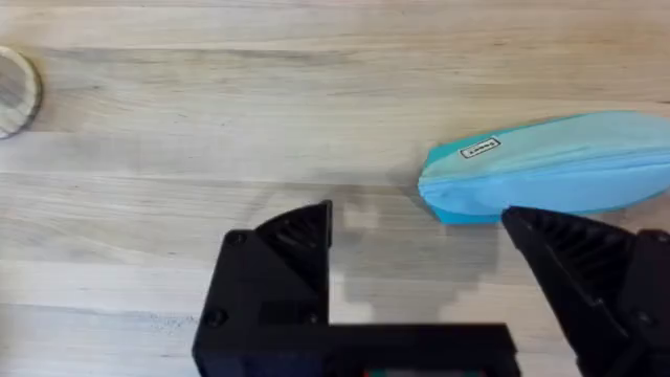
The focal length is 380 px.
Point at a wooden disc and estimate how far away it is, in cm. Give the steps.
Pixel: (16, 93)
Opposite edges: (21, 53), (21, 131)
Span in the image = 131 - 53 = 78 px
Actual span ≈ 9.1 cm
Distance from the camera = focal length * actual span / span in the image = 380 * 9.1 / 78 = 44.3 cm
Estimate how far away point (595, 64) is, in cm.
38.6
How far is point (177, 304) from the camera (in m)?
0.39
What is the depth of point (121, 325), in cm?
39.0
